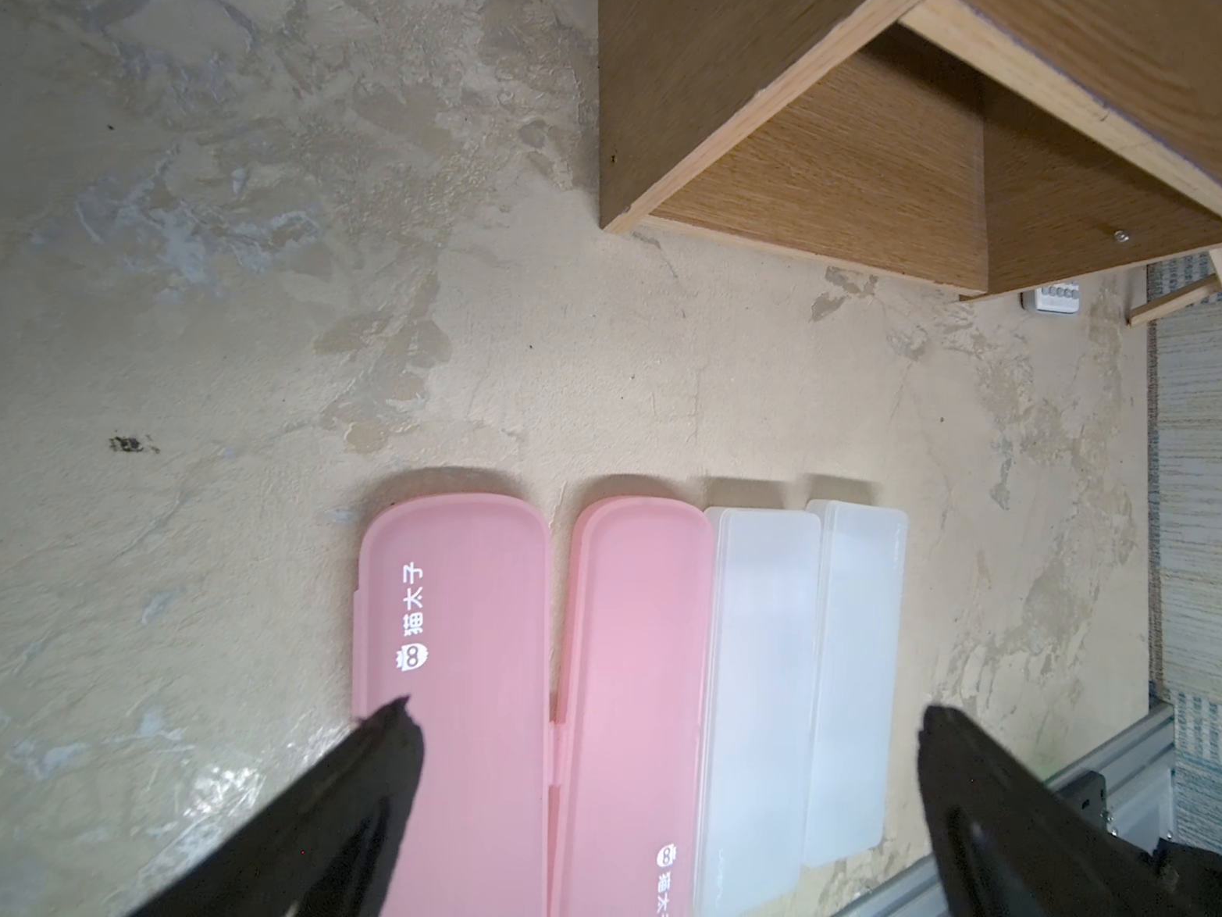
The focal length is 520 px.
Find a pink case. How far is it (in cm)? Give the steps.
Position in the image: (450, 599)
Edge pixels: (353, 706), (546, 705)
Size in pixels = sqrt((546 - 353)**2 + (706 - 705)**2) = 193 px
True size ~ 7.3 cm
Distance from the camera = focal length * true size / size in pixels = 520 * 7.3 / 193 = 19.7 cm
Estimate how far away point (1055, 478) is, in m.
0.50
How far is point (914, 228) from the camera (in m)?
0.36
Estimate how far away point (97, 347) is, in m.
0.17
